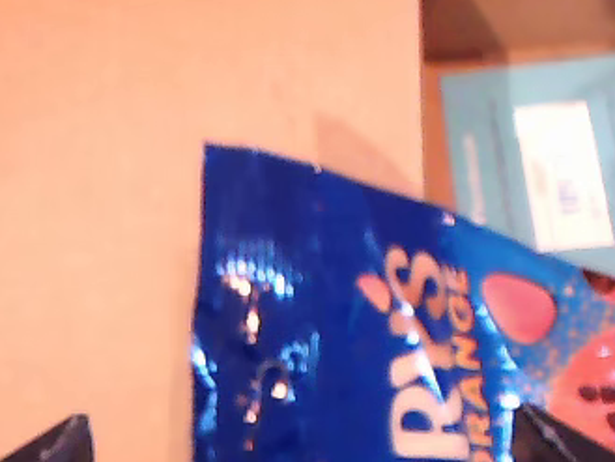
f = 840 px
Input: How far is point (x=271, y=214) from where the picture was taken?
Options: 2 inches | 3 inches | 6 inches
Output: 6 inches
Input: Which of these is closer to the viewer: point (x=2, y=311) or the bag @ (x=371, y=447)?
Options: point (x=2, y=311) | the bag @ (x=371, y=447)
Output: the bag @ (x=371, y=447)
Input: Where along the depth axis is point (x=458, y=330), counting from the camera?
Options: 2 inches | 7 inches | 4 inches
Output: 7 inches
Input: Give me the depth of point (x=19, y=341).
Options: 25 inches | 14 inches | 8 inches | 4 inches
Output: 8 inches
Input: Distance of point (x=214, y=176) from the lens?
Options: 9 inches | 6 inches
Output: 6 inches
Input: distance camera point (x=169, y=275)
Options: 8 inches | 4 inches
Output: 8 inches
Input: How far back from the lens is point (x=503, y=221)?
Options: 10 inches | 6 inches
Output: 10 inches
